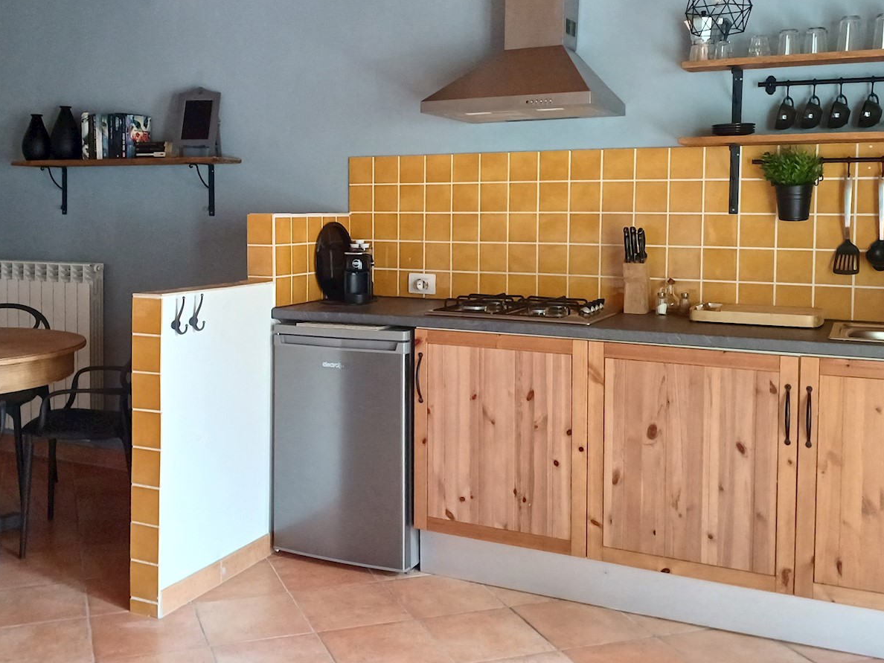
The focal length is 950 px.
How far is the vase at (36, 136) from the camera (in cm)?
476.0
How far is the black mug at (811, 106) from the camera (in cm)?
319.1
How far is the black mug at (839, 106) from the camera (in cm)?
312.5
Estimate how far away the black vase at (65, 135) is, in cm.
468.9
